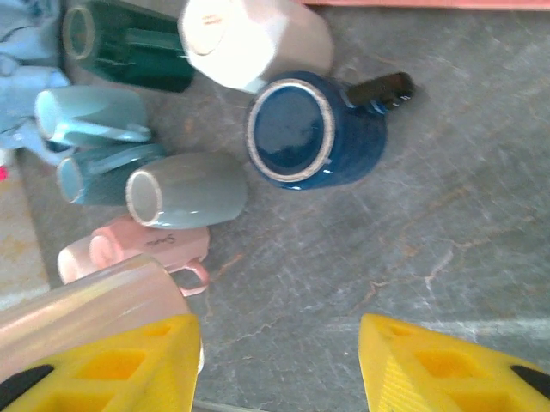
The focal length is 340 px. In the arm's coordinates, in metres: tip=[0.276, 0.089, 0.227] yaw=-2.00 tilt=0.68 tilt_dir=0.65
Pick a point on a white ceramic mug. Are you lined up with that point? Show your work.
White ceramic mug: at (253, 39)
Where the gripper would land if it went straight down: (436, 214)
Error right in the image ≈ -0.100 m
Error up in the image ≈ 0.124 m
Image right, in the arm's axes = (cos(yaw), sin(yaw)) = (cos(-2.00), sin(-2.00)) = (-0.416, -0.909)
Image up, in the arm's axes = (-sin(yaw), cos(yaw)) = (0.909, -0.416)
Move = error right · image right + error up · image up = -0.100 · (-0.416, -0.909) + 0.124 · (0.909, -0.416) = (0.154, 0.039) m
Target = tip + move = (0.276, 0.089) + (0.154, 0.039) = (0.430, 0.128) m
Distance to move = √(0.154² + 0.039²) = 0.159 m
Lined up (within 0.02 m)? 0.159 ≥ 0.02, so no
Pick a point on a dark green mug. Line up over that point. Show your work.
Dark green mug: at (130, 51)
Where the gripper would land if it went straight down: (436, 214)
Error right in the image ≈ -0.263 m
Error up in the image ≈ 0.146 m
Image right, in the arm's axes = (cos(yaw), sin(yaw)) = (cos(-2.00), sin(-2.00)) = (-0.416, -0.909)
Image up, in the arm's axes = (-sin(yaw), cos(yaw)) = (0.909, -0.416)
Move = error right · image right + error up · image up = -0.263 · (-0.416, -0.909) + 0.146 · (0.909, -0.416) = (0.242, 0.178) m
Target = tip + move = (0.276, 0.089) + (0.242, 0.178) = (0.518, 0.267) m
Distance to move = √(0.242² + 0.178²) = 0.300 m
Lined up before the move (within 0.02 m)? 0.300 ≥ 0.02, so no
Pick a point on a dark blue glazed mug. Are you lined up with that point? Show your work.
Dark blue glazed mug: at (314, 132)
Where the gripper would land if it went straight down: (436, 214)
Error right in the image ≈ -0.062 m
Error up in the image ≈ 0.062 m
Image right, in the arm's axes = (cos(yaw), sin(yaw)) = (cos(-2.00), sin(-2.00)) = (-0.416, -0.909)
Image up, in the arm's axes = (-sin(yaw), cos(yaw)) = (0.909, -0.416)
Move = error right · image right + error up · image up = -0.062 · (-0.416, -0.909) + 0.062 · (0.909, -0.416) = (0.082, 0.031) m
Target = tip + move = (0.276, 0.089) + (0.082, 0.031) = (0.358, 0.120) m
Distance to move = √(0.082² + 0.031²) = 0.088 m
Lined up (within 0.02 m)? 0.088 ≥ 0.02, so no
